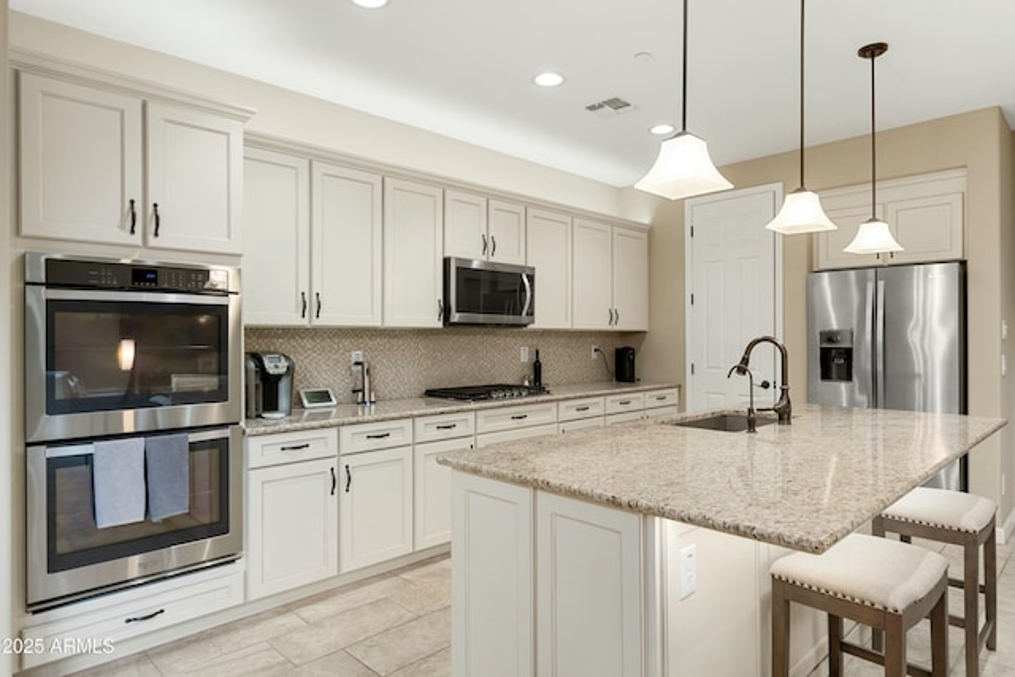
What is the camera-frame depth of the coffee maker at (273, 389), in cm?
316.8
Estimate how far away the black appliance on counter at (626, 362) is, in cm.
557.4
